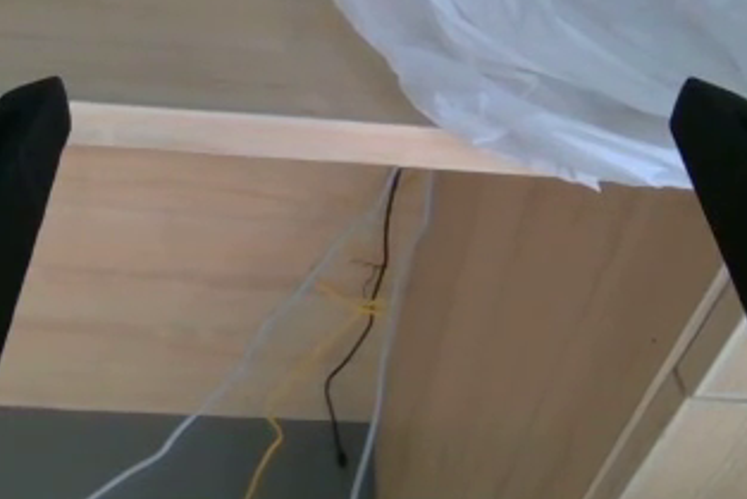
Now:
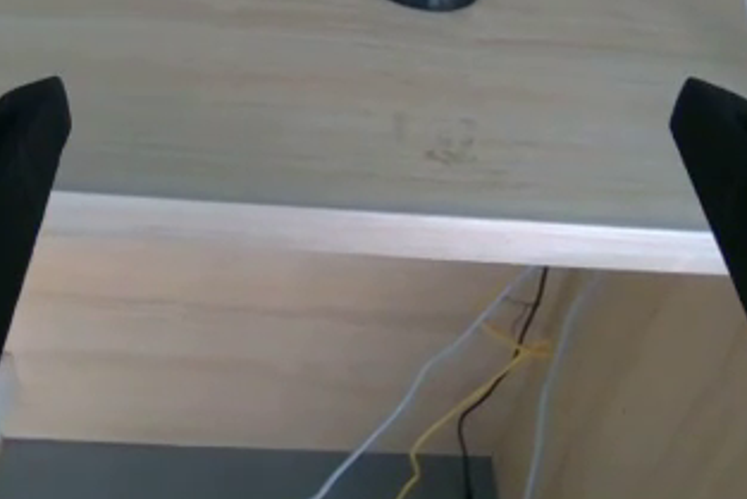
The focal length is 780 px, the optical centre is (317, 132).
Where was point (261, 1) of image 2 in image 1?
out of view
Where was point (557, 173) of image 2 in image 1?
[19, 58]
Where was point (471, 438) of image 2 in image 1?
[338, 403]
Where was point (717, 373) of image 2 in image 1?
[487, 320]
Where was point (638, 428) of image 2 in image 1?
[443, 381]
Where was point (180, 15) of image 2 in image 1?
out of view
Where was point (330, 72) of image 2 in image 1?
out of view
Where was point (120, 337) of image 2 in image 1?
out of view
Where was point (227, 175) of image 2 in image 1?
out of view
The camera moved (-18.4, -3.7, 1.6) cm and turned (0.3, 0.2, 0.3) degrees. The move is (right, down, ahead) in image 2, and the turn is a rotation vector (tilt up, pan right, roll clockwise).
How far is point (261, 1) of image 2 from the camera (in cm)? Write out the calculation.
Same point in image 1: out of view, so can't triangulate
Depth ≈ 33.4 cm
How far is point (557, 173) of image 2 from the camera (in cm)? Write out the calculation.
Same point in image 1: (19, 58)
Lens distortion: small
With the camera's turn undone = (19, 58) rotated by (-0.3, -0.2, -0.3) degrees = (16, 64)
Parallax in x = 16 − 557 = -541 px
Pixels from centre = 16 − 317 = -301 px
Depth = (focal length × move right − pixels from centre × move ahead) ÷ parallax = (780 × (-18.4) − (-301) × 1.6) ÷ (-541) = (-14352 − (-481.6)) ÷ (-541) = -13870.4 ÷ (-541) = 25.6 cm
